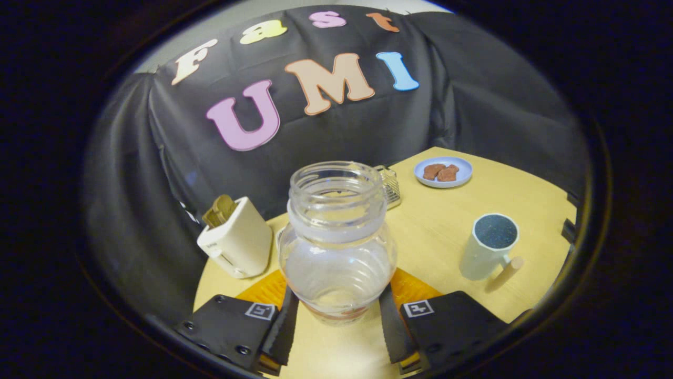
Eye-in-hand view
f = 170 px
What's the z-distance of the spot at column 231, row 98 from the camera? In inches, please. 18.6 in
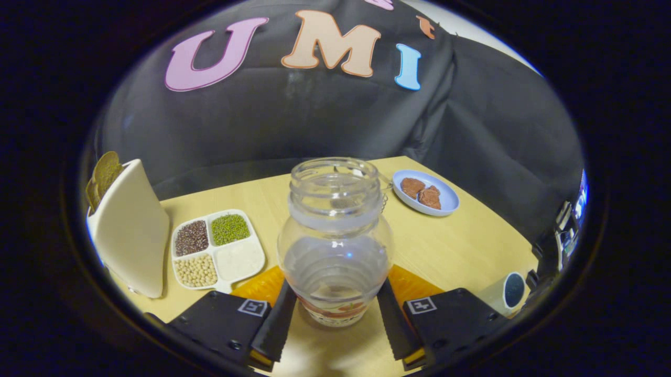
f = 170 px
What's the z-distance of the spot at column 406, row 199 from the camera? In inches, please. 14.2 in
